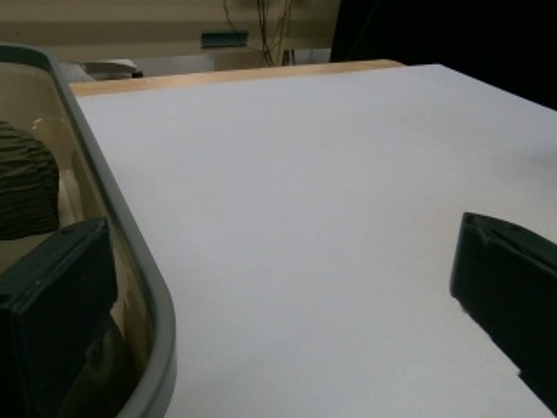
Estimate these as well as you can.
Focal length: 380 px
Question: Which is the closer of the two, the point at x=282, y=303 or the point at x=307, y=249? Tell me briefly.
Answer: Closer: the point at x=282, y=303

Question: Which one is deeper in the image, the point at x=409, y=178 or the point at x=326, y=253? Tell me briefly.
Answer: The farther one is the point at x=409, y=178.

Question: Quick one: depth of the point at x=312, y=300, in millimeters? No need to be exact. Tell me briefly.
Answer: That's 220 mm.

